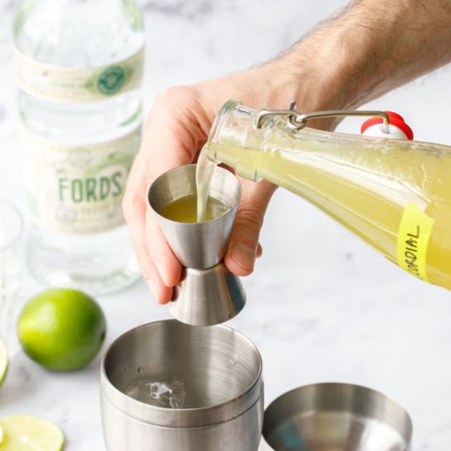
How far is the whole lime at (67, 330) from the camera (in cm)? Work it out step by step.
Opposite edges: (16, 330), (106, 330)
True span ≈ 5.7 cm
Span in the image = 106 - 16 = 90 px
Focal length ≈ 1870 px
Depth = focal length · true span / span in the image = 1870 · 5.7 / 90 = 118.4 cm
